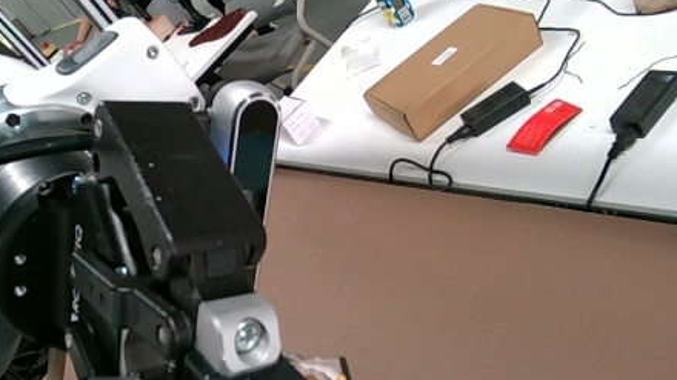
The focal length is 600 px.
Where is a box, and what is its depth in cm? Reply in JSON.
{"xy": [491, 39], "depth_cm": 106.0}
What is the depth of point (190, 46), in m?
2.343
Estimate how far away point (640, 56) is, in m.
0.910
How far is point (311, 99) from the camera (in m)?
1.423
